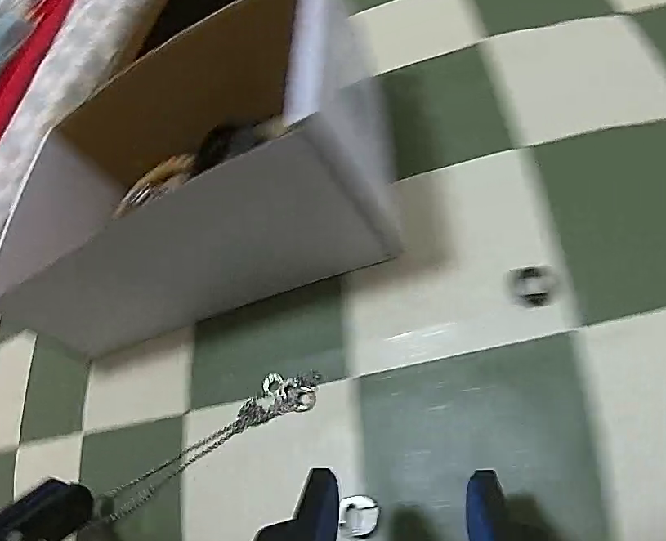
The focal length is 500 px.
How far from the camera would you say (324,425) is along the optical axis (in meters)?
0.165

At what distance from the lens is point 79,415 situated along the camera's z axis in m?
0.232

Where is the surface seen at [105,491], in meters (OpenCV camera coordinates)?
(-0.108, 0.095, 0.199)

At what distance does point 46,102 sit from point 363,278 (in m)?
0.620

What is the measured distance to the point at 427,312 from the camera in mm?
168

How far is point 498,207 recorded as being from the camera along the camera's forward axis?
17.6 cm

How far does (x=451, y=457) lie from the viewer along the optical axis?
0.460 ft

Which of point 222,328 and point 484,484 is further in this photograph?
point 222,328

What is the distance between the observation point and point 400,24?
0.876 ft

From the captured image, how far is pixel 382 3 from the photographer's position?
0.950ft

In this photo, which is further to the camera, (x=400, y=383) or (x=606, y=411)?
(x=400, y=383)

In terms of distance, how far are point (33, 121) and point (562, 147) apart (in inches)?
25.15

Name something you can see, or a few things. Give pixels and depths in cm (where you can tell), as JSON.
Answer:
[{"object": "box", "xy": [209, 259], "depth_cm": 17.9}, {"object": "small dark ring", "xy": [522, 287]}]

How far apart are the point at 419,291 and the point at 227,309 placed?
3.30 inches

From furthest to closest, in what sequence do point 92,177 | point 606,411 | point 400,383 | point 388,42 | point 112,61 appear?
point 112,61 → point 92,177 → point 388,42 → point 400,383 → point 606,411

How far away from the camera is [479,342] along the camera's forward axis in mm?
154

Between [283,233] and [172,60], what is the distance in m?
0.133

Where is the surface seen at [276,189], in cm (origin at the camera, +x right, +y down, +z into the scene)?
(-1.7, -2.5, 15.2)
